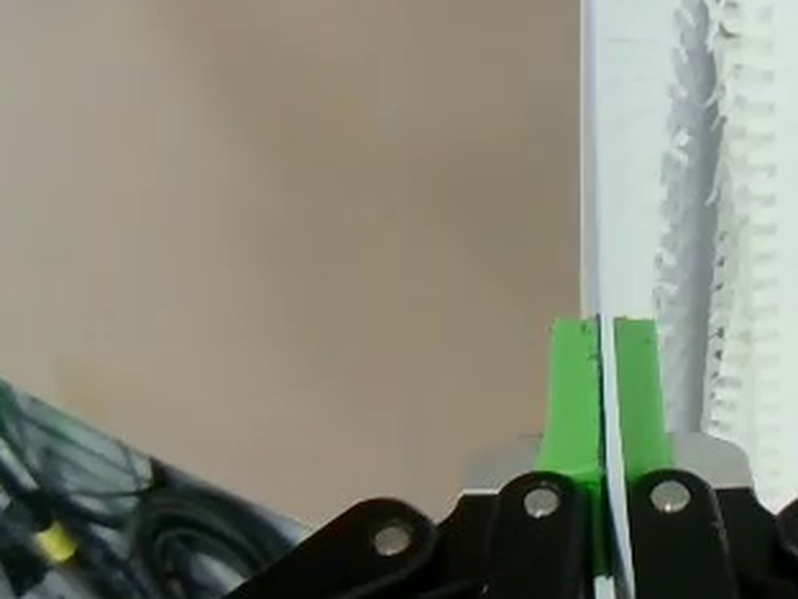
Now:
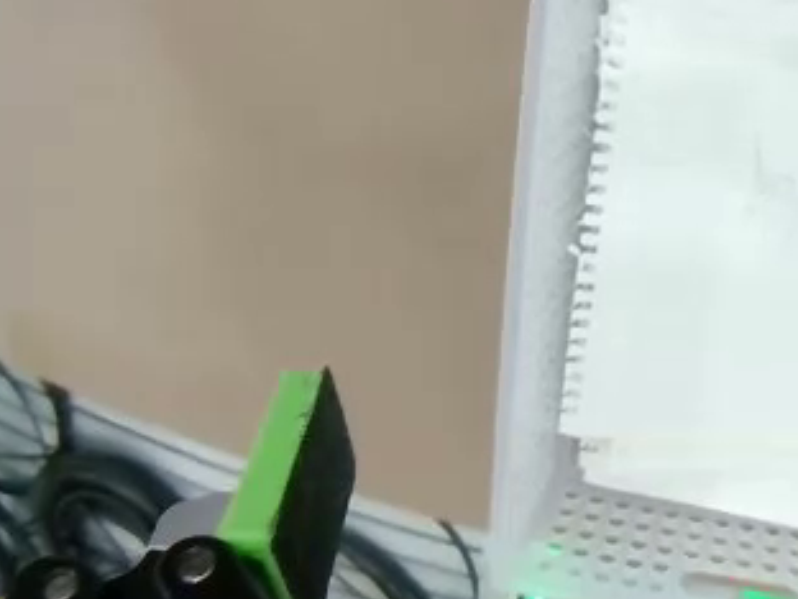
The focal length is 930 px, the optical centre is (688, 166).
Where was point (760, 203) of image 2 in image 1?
out of view
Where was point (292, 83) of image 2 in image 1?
[320, 79]
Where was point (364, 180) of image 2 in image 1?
[418, 200]
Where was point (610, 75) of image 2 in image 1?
[729, 43]
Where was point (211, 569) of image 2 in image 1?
on the gripper
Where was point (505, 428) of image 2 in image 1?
hidden
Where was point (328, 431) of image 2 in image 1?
on the gripper
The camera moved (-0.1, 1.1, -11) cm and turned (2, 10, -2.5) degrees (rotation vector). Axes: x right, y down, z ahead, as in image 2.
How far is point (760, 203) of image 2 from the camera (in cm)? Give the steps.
In image 1: out of view, so can't triangulate
Estimated depth: about 37.8 cm
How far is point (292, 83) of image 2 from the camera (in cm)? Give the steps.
In image 1: (320, 79)
Lens distortion: too large to triangulate
Estimated depth: about 38.9 cm
